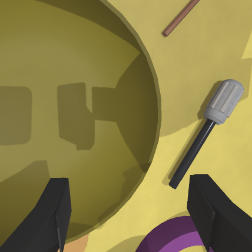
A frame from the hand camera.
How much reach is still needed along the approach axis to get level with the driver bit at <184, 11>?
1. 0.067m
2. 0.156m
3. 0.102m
3
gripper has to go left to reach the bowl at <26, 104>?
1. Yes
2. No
1
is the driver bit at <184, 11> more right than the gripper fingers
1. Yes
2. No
1
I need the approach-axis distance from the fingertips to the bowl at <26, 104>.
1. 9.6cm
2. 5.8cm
2
